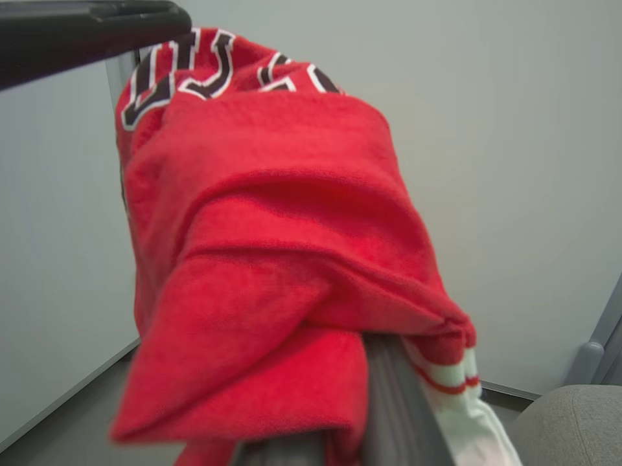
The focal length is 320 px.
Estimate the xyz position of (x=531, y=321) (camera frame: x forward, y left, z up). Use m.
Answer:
(0.584, -0.429, -0.173)

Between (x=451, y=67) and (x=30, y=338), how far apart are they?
2.711 ft

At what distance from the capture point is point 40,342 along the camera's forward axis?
1.822 ft

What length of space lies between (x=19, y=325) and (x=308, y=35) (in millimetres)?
680

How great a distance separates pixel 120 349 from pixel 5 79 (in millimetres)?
759

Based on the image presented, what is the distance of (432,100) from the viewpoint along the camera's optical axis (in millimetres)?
519

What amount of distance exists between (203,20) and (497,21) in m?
0.509

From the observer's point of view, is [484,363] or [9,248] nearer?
[9,248]

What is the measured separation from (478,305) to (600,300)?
0.209m

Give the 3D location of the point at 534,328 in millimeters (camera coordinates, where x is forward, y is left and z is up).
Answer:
(587, -437, -188)

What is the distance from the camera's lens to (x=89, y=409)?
2.222ft

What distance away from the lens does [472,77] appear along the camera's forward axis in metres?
0.487

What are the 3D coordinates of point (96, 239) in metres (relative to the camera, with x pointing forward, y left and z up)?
(0.618, 0.406, -0.013)

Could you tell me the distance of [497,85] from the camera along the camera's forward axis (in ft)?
1.570

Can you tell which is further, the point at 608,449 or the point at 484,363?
the point at 484,363

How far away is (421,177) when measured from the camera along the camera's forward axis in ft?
1.869

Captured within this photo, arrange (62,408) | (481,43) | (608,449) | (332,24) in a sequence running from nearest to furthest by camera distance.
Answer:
(608,449) < (481,43) < (332,24) < (62,408)

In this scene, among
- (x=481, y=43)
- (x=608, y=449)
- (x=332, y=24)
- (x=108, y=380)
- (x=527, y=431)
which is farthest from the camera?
(x=108, y=380)

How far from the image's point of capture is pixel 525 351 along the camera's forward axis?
1.994ft

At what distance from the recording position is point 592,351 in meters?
0.549

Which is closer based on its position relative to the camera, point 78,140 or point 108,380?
point 78,140

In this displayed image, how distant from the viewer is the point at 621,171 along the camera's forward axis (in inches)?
18.01

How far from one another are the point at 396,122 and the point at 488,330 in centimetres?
45.3
